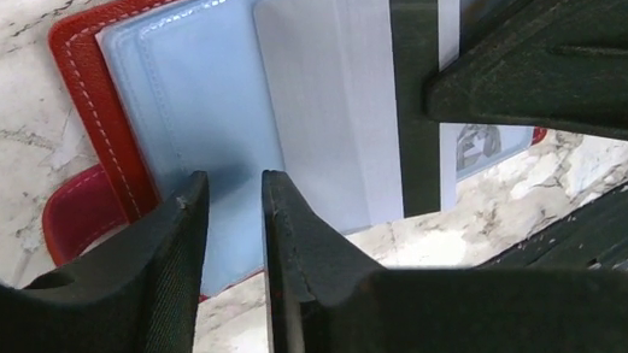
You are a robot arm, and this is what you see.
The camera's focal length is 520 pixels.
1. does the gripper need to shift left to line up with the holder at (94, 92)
Yep.
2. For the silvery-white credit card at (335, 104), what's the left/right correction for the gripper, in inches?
Measured left/right from the fingertips, the silvery-white credit card at (335, 104) sits 1.2 in to the right.
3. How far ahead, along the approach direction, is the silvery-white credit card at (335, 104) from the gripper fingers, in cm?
The silvery-white credit card at (335, 104) lies ahead of the gripper tips, along the gripper axis, by 1.9 cm.
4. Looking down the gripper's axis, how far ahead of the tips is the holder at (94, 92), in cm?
The approach-axis offset between the TCP and the holder at (94, 92) is 0.8 cm.
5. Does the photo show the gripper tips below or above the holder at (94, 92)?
The gripper tips appear below the holder at (94, 92) in the photo.
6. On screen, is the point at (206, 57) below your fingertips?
Nope.
